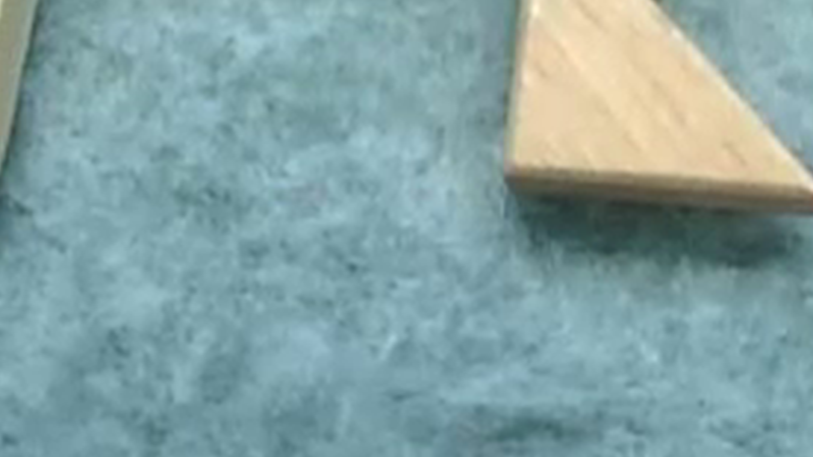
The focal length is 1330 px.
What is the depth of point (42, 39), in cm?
15.7
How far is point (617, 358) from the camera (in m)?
0.148
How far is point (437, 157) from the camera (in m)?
0.152
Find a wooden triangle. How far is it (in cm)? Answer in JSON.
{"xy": [628, 113], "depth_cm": 14.3}
